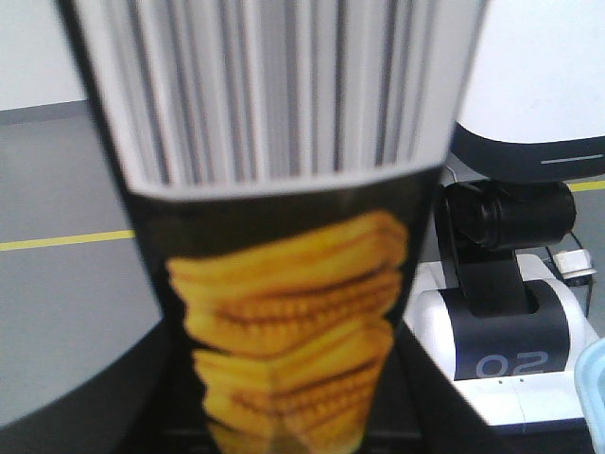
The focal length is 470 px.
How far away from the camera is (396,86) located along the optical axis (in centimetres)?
5.4

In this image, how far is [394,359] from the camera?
3.47 inches

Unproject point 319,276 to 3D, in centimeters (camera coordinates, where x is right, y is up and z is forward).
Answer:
(0.4, -0.9, 6.2)

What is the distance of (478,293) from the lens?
0.898 m

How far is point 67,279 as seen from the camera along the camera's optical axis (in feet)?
5.713

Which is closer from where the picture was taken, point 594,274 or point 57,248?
point 594,274

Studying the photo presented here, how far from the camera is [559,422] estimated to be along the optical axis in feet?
2.772

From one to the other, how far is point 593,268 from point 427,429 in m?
1.655

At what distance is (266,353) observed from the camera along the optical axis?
6.4 centimetres

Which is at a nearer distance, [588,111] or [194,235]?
[194,235]

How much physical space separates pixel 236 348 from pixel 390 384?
3.3cm

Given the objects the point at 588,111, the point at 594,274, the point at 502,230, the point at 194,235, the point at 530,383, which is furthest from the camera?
the point at 594,274

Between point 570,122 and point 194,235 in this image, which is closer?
point 194,235

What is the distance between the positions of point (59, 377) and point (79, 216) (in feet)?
2.974

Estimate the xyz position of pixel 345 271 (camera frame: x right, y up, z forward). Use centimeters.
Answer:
(0.7, -0.8, 6.3)

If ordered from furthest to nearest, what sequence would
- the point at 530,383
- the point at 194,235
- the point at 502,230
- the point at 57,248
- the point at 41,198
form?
the point at 41,198
the point at 57,248
the point at 530,383
the point at 502,230
the point at 194,235

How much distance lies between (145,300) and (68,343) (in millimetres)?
260

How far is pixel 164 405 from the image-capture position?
7.9 centimetres

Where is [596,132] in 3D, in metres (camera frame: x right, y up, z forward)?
(0.365, 0.092, 0.560)

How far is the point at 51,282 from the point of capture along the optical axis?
1735mm

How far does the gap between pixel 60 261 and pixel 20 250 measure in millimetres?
236

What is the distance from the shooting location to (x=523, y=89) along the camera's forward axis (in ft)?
1.770

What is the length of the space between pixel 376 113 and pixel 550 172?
0.618 m
